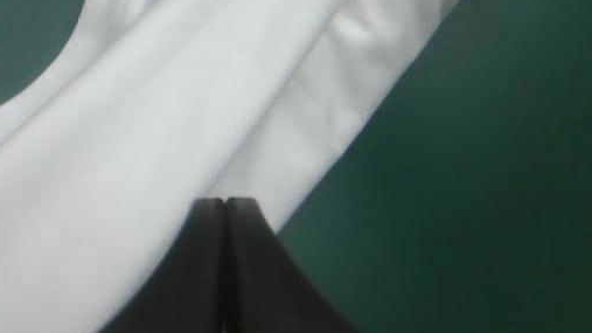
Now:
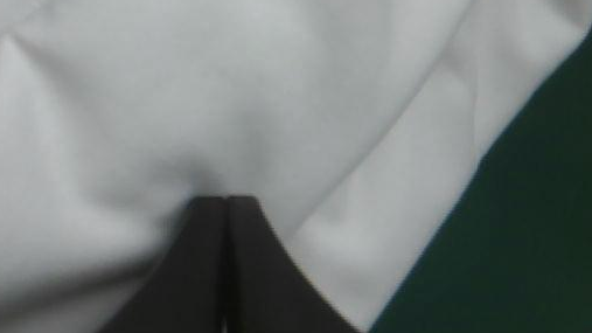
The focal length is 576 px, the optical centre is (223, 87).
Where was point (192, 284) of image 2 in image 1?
on the gripper
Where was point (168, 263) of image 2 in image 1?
on the gripper
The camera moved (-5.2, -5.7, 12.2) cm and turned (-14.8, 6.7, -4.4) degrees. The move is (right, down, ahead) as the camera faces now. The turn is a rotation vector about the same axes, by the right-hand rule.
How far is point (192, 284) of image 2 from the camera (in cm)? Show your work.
Match in image 1: it moves with the camera, so can't triangulate
Depth: about 8.3 cm
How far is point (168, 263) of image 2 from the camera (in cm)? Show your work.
Match in image 1: it moves with the camera, so can't triangulate
Depth: about 8.9 cm
